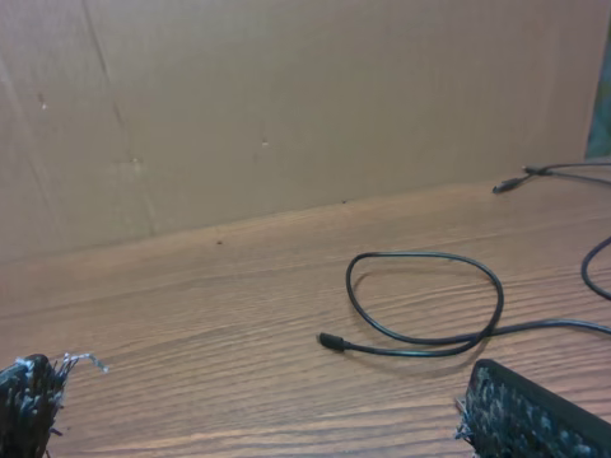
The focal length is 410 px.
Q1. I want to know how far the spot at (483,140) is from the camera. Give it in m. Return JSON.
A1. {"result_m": 0.625}

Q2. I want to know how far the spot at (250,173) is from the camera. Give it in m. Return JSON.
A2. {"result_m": 0.609}

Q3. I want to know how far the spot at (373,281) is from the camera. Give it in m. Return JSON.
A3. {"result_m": 0.445}

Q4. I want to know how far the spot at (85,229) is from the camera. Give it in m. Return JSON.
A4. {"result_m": 0.617}

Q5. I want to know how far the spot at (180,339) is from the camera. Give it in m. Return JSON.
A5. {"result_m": 0.399}

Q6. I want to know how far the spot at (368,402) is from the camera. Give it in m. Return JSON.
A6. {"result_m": 0.307}

